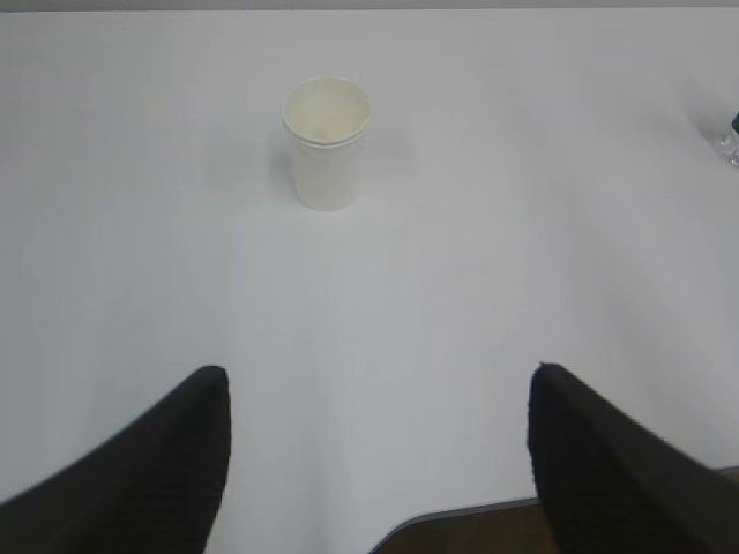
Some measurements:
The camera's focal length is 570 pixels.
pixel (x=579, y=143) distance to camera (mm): 549
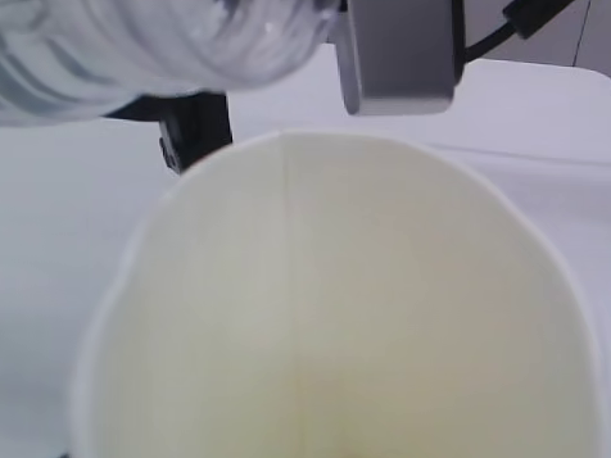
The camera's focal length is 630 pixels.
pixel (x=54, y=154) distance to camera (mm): 408
